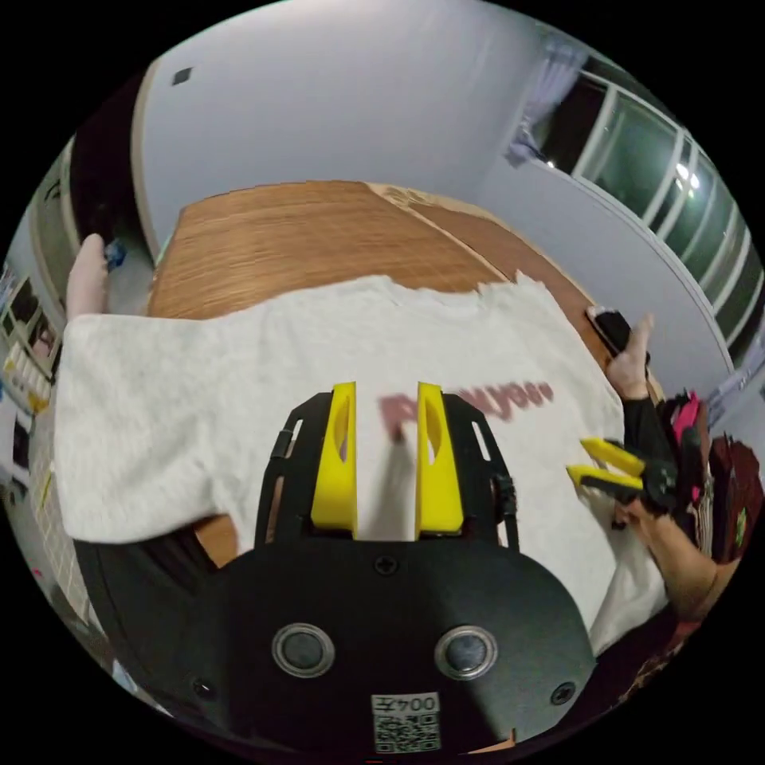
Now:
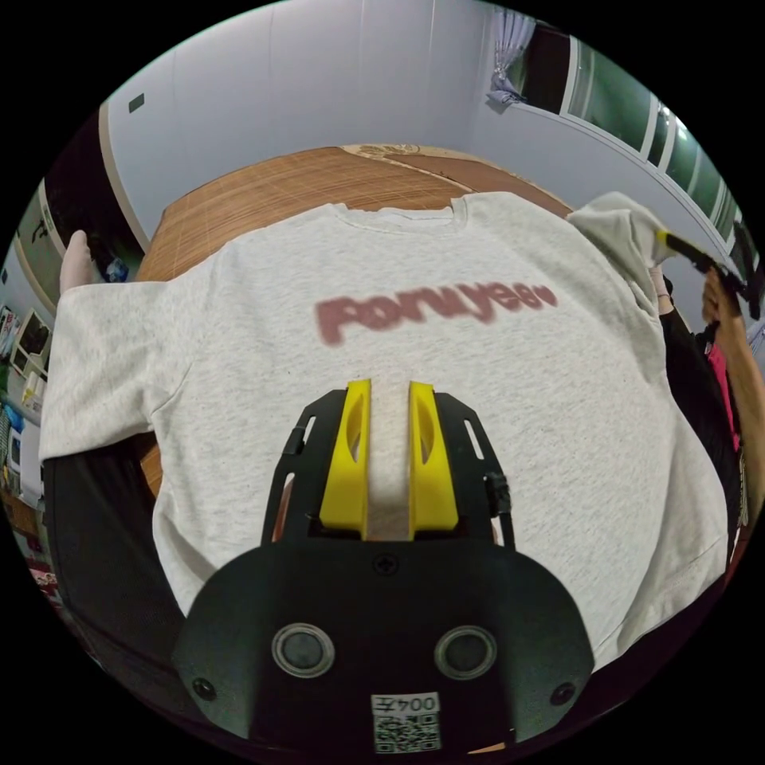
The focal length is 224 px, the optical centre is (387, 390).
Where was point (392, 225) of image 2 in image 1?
[430, 310]
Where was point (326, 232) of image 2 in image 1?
[375, 309]
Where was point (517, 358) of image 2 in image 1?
[523, 453]
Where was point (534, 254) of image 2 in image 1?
[540, 348]
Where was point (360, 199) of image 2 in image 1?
[398, 269]
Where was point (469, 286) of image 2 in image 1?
[494, 388]
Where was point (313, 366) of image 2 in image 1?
[384, 462]
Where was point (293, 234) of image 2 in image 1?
[343, 304]
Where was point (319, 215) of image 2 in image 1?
[367, 287]
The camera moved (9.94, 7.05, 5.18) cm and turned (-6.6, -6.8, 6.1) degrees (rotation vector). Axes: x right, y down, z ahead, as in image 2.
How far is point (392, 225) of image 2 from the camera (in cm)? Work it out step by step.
In image 1: (430, 310)
Lens distortion: too large to triangulate
Depth ≈ 30.8 cm
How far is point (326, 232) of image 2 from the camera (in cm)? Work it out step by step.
In image 1: (375, 309)
Lens distortion: too large to triangulate
Depth ≈ 29.0 cm
